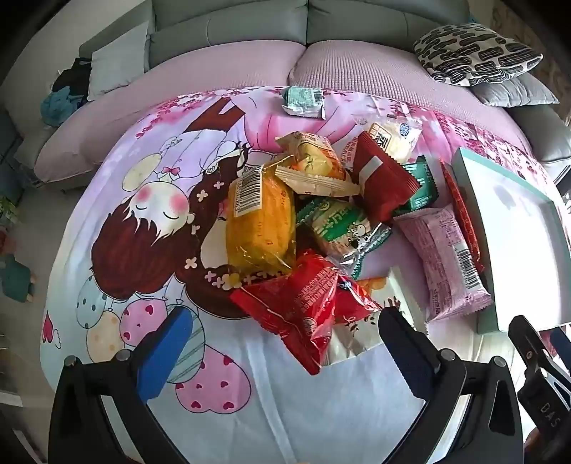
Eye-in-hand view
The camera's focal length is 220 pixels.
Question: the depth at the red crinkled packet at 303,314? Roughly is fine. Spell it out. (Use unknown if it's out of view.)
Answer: One hundred nine millimetres.

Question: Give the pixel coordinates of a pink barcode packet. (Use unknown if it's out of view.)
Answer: 446,261

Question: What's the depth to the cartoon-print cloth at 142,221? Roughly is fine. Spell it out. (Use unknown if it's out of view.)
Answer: Two hundred eleven millimetres.

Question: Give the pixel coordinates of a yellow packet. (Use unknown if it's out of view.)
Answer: 260,228

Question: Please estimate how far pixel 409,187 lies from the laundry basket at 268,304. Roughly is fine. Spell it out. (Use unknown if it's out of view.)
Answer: unknown

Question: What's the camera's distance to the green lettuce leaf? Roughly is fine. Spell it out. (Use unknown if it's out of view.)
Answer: unknown

